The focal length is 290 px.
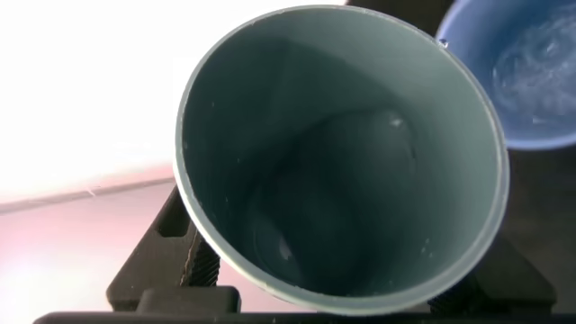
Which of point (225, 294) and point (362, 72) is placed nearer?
point (225, 294)

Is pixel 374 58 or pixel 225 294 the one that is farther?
pixel 374 58

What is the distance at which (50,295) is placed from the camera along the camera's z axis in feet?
1.378

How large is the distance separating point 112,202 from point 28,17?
29.4 centimetres

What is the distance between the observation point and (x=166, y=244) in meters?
0.076

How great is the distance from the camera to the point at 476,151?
7.0 cm

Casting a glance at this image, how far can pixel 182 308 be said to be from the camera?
61 millimetres

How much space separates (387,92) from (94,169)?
1.741 ft

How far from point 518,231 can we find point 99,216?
548mm

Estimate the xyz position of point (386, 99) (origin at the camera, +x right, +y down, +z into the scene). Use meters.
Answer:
(0.034, -0.020, 0.096)

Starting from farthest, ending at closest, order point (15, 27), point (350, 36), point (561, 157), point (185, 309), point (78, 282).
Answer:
point (78, 282), point (15, 27), point (561, 157), point (350, 36), point (185, 309)

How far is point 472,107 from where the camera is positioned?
70 mm

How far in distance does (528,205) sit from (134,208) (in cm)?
50.3

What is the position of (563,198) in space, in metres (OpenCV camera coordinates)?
(0.183, 0.024, 0.187)

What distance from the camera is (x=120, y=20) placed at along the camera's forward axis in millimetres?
306

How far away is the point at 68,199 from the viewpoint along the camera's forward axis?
0.499 metres

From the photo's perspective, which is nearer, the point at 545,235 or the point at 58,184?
the point at 545,235

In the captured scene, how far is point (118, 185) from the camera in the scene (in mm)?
524

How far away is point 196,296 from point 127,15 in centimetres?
33.7

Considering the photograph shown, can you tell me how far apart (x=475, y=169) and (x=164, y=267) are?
0.079m

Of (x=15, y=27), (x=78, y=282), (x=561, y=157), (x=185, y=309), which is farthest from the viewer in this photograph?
(x=78, y=282)

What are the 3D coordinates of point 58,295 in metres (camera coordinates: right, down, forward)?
(-0.325, 0.196, 0.419)

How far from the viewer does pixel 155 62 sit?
0.350 metres
